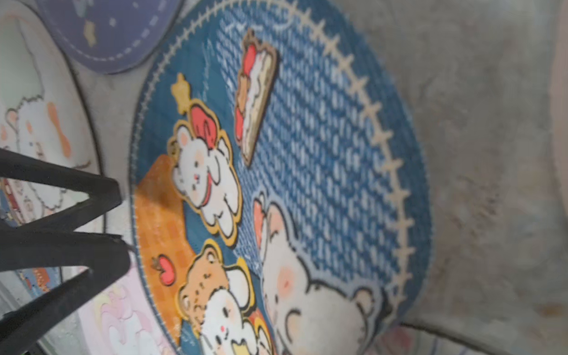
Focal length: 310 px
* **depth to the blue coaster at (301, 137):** 8.6 cm
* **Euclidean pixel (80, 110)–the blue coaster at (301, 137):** 17.3 cm
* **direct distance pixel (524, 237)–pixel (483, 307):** 2.1 cm
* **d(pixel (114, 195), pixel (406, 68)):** 16.9 cm
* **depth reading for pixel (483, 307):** 7.8 cm
